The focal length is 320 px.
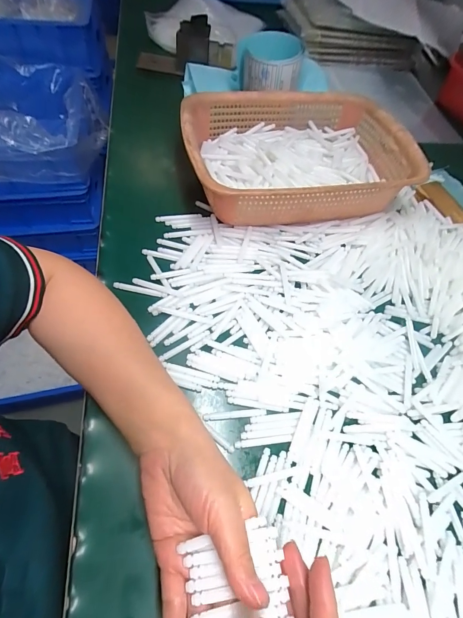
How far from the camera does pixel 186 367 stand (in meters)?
0.319

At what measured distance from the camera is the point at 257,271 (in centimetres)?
38.7

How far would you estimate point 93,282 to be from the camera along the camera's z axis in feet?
0.989

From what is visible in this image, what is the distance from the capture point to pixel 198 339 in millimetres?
335

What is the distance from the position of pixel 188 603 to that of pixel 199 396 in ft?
0.484

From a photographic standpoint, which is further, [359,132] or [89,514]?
[359,132]

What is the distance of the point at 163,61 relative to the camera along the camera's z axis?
1.954 feet

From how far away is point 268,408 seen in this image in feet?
1.007

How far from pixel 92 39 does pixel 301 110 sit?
2.066ft

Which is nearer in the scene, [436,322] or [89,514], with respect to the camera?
[89,514]

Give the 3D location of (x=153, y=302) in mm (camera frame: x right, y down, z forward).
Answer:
(-85, -7, 355)

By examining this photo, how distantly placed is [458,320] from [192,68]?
563 mm

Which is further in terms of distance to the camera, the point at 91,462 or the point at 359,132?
the point at 359,132

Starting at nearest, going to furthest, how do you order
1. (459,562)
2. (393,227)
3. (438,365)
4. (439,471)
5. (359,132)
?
(459,562) → (439,471) → (438,365) → (393,227) → (359,132)

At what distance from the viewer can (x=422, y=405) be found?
0.323m

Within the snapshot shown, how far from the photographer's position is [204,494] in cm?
20.2

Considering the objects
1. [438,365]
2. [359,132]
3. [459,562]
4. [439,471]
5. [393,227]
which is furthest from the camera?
[359,132]

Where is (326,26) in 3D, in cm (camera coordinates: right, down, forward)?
(17.6, -52.5, 60.2)

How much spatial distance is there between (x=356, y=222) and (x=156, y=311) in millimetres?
283

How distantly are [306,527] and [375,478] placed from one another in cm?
7.7

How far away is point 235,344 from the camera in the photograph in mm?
339

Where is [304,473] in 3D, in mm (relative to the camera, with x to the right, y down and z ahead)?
(63, 142, 281)

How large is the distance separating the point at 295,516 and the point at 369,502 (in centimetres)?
6.6
